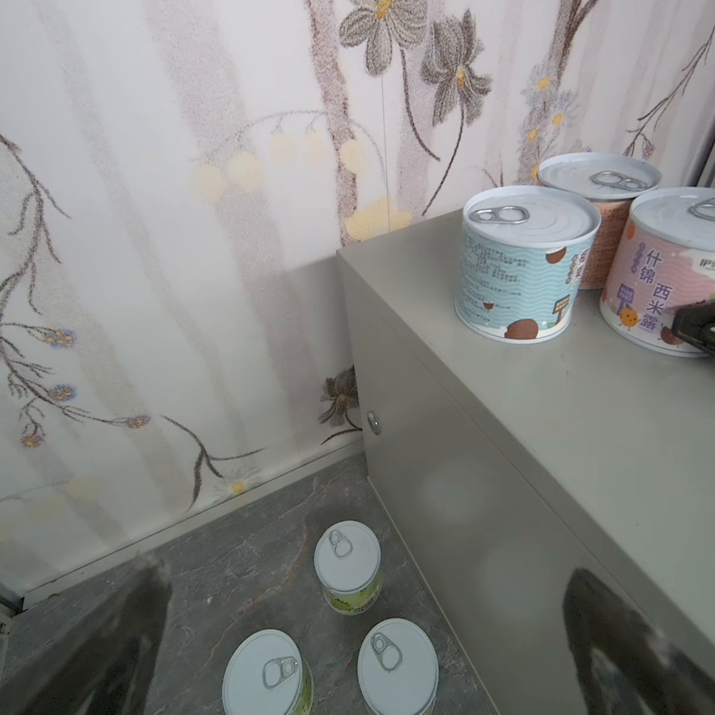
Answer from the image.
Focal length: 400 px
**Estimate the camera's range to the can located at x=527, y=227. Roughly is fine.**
About 22 cm.

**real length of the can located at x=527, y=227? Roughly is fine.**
About 9 cm.

